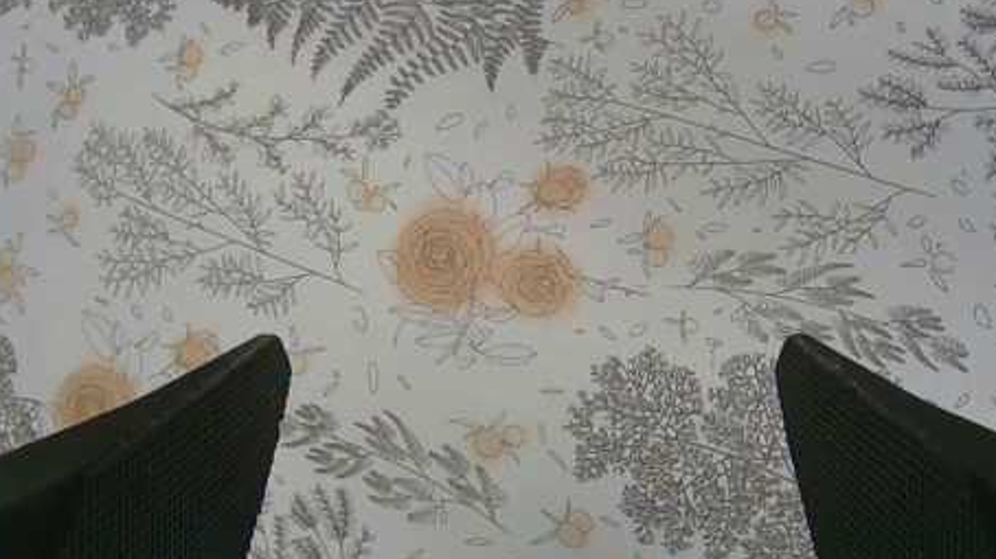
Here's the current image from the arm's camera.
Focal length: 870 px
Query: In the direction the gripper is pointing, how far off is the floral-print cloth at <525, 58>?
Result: 21.0 cm forward.
